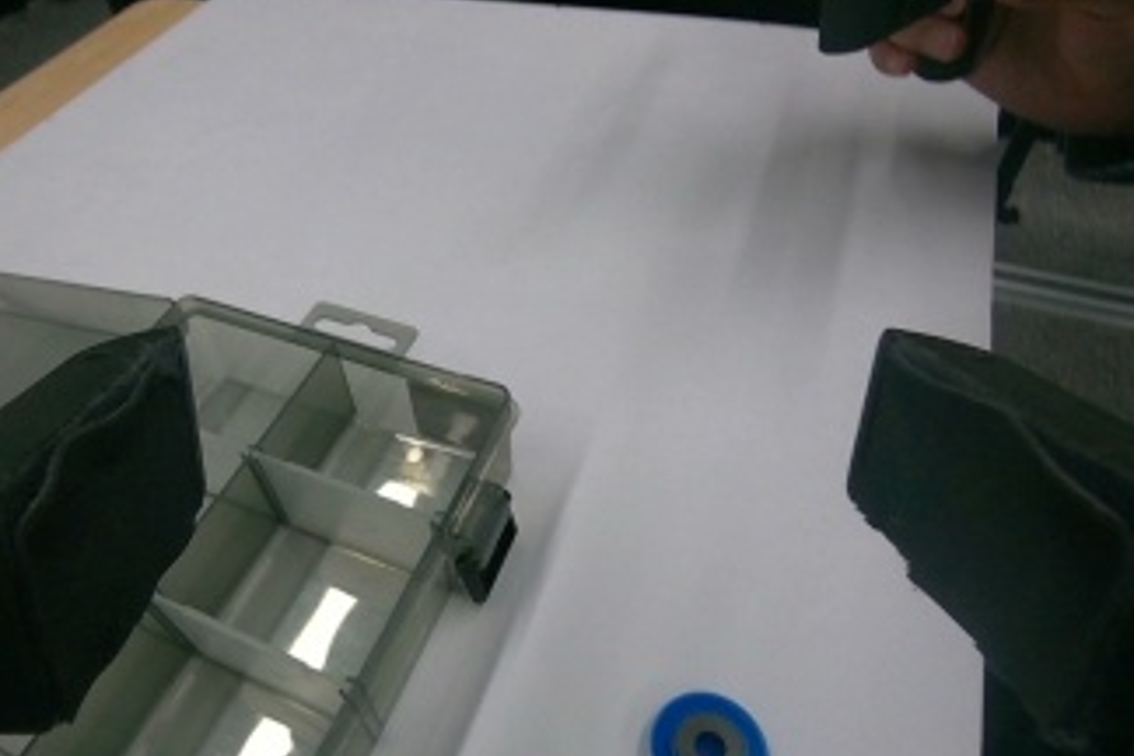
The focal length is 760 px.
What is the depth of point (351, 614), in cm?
23.4
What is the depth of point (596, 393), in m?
0.283
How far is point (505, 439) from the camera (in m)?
0.232
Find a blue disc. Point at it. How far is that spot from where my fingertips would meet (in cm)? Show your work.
Where the fingertips would meet: at (510, 362), depth ≈ 10.8 cm
Blue disc: at (708, 754), depth ≈ 19.5 cm
Forward = object depth - fingertip depth = 19.5 - 10.8 = 8.7 cm
Right of the fingertips ≈ 5.5 cm
Down from the fingertips ≈ 9.7 cm
Straight-line distance = √(forward² + right² + down²) = √(8.7² + 5.5² + 9.7²) = 14.1 cm
